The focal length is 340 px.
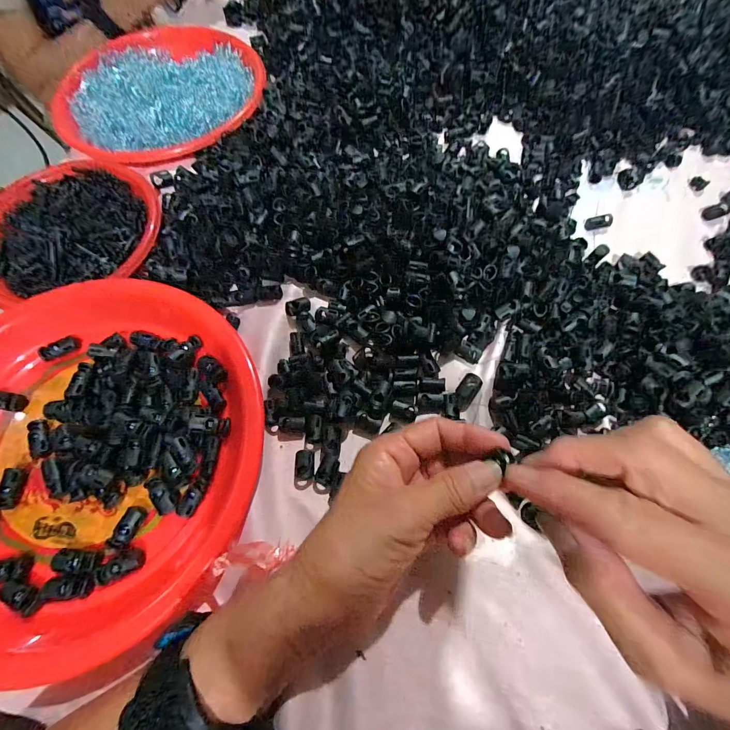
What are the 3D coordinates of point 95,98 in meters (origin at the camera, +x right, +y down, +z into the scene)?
(-0.291, -0.288, 0.365)

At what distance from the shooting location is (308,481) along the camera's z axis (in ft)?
0.804

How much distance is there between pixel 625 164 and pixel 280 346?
383mm

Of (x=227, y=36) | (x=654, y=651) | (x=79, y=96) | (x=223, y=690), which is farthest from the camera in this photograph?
(x=227, y=36)

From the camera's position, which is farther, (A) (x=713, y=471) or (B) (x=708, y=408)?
(B) (x=708, y=408)

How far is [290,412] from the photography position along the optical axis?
25.6 centimetres

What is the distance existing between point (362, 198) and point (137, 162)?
0.733 feet

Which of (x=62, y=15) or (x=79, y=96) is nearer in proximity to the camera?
(x=79, y=96)

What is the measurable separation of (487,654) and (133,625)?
214 mm

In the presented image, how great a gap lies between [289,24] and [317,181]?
262 mm

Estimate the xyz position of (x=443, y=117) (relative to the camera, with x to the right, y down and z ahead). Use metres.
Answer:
(0.085, -0.266, 0.363)

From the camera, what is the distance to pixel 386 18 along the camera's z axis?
36.0cm

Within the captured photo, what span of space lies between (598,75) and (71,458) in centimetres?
58.0

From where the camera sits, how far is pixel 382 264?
0.938 feet

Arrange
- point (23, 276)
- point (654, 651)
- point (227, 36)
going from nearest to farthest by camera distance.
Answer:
1. point (654, 651)
2. point (23, 276)
3. point (227, 36)

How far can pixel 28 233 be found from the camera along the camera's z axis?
0.973ft

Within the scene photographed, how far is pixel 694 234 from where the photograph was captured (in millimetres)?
314

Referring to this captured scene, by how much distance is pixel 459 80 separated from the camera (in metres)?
0.361

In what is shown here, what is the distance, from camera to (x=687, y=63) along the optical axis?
34.0 centimetres

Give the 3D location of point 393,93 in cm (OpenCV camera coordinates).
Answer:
(2.9, -27.7, 34.5)

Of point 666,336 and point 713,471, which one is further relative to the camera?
point 666,336

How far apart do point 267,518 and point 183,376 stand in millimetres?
125

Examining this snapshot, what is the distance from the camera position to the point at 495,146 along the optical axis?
1.162 feet
